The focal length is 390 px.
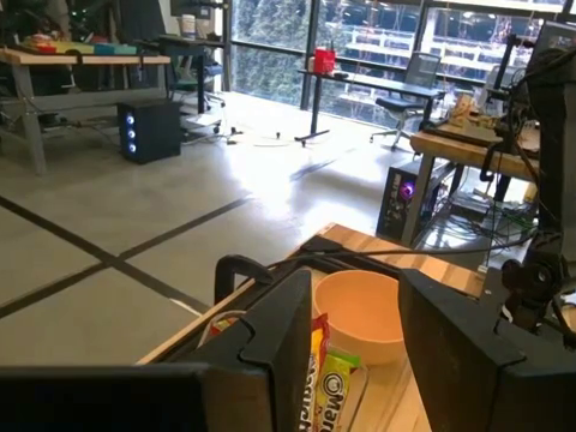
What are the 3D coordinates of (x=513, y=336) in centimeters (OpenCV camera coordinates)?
(3.9, 2.1, 6.3)

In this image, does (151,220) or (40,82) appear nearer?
(151,220)

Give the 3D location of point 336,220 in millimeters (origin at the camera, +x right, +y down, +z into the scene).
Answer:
(360, 31, 2824)

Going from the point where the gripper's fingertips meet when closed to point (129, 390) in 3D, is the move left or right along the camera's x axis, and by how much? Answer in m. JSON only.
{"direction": "left", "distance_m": 0.035}

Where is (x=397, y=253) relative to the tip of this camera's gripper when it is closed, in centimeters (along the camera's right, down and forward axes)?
(20.1, 5.6, 65.7)

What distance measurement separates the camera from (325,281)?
0.536 metres

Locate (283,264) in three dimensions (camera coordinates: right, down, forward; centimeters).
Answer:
(-0.6, 8.4, 67.8)

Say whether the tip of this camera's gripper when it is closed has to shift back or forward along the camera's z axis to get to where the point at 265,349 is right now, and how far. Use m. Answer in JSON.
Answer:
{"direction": "back", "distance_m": 0.045}

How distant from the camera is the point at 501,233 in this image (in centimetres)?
247.0

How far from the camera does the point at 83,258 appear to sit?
2160 mm

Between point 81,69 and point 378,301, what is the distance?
3391mm

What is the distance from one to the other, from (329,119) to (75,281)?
12.508ft

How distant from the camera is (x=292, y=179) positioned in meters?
3.469

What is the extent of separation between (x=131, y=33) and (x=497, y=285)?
391.9 centimetres

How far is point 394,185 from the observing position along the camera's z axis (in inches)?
97.71

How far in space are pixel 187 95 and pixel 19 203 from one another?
299.7 cm

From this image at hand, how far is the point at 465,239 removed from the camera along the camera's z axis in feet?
7.885

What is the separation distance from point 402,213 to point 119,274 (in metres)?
1.667

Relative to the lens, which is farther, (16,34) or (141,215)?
(16,34)

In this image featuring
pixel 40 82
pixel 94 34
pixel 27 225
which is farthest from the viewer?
pixel 94 34

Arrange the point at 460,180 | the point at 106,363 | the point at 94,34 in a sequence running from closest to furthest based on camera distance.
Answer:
the point at 106,363, the point at 460,180, the point at 94,34

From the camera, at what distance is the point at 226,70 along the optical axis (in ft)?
18.277

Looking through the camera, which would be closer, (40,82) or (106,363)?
(106,363)

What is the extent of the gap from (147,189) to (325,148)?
214.4 centimetres

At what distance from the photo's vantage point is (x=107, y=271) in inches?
81.30

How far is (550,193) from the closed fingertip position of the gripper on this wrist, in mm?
499

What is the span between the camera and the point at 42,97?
294.1 cm
